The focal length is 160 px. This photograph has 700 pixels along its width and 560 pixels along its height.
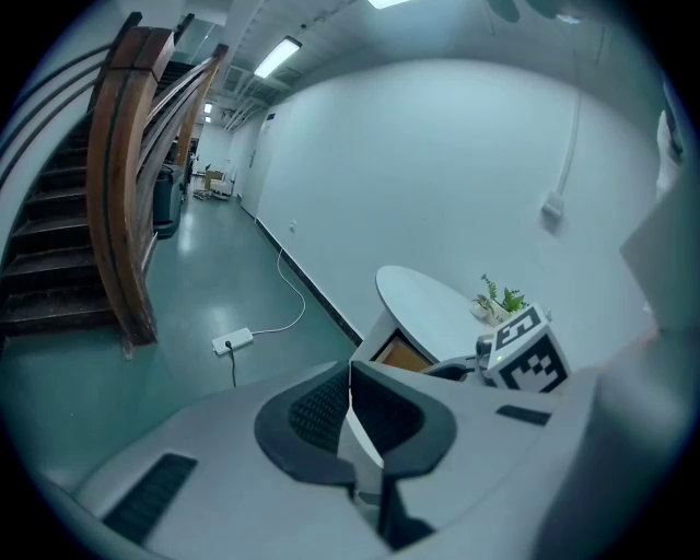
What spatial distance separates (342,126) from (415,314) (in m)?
1.611

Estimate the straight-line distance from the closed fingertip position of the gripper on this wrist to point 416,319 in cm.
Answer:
25.1

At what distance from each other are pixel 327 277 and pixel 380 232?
1.950ft

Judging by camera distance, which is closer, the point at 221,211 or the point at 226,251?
the point at 226,251

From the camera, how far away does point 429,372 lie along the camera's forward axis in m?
0.210

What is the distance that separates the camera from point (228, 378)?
63.6 cm

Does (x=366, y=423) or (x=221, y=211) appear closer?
(x=366, y=423)

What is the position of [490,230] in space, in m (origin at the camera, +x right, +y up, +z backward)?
(0.652, 0.229, -0.615)

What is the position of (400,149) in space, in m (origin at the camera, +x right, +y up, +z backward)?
(0.314, 0.809, -0.845)

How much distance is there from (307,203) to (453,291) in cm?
141.8

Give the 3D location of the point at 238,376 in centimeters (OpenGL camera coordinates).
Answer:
(-56.4, -49.6, -67.4)

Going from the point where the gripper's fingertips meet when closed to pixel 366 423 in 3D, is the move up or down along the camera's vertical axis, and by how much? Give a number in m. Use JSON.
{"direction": "down", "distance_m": 0.039}

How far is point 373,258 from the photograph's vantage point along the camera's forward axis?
3.483 ft

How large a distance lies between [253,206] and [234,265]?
5.523 feet

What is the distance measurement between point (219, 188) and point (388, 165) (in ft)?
15.544

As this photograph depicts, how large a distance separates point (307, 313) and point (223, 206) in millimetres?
3027

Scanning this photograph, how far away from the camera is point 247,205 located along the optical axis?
2660 millimetres

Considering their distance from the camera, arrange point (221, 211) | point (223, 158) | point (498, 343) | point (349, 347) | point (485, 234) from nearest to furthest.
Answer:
point (498, 343) → point (485, 234) → point (349, 347) → point (221, 211) → point (223, 158)

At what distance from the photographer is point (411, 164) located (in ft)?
2.687

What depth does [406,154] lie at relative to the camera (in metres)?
0.830

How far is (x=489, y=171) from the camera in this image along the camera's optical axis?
56.8 cm

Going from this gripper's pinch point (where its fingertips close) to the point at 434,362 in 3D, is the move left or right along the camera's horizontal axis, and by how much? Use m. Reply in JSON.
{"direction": "right", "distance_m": 0.136}

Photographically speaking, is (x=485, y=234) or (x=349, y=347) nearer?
(x=485, y=234)

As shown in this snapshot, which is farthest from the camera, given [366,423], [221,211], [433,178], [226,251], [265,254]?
[221,211]

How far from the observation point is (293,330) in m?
1.085

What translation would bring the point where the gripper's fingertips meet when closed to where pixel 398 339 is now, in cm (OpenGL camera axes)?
(12.8, -11.6, -32.9)

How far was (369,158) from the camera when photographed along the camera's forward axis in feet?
3.270
